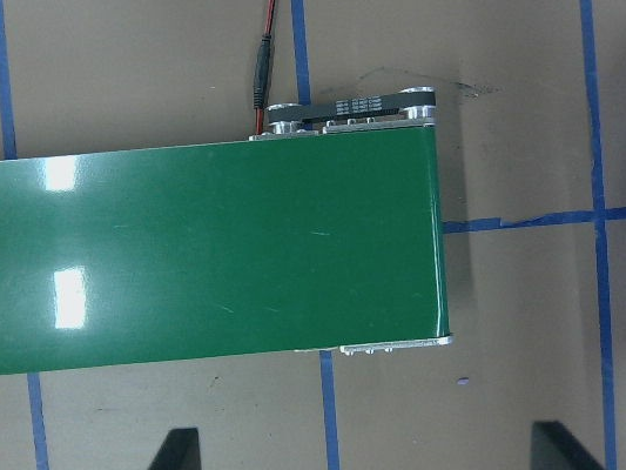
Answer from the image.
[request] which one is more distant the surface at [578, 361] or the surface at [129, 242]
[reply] the surface at [578, 361]
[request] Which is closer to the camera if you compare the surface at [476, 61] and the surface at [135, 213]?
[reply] the surface at [135, 213]
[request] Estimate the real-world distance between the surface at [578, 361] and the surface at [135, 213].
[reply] 37.7 cm
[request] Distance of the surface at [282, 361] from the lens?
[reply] 45.5 cm
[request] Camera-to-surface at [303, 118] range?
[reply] 39.6 cm
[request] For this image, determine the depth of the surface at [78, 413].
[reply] 45.8 cm
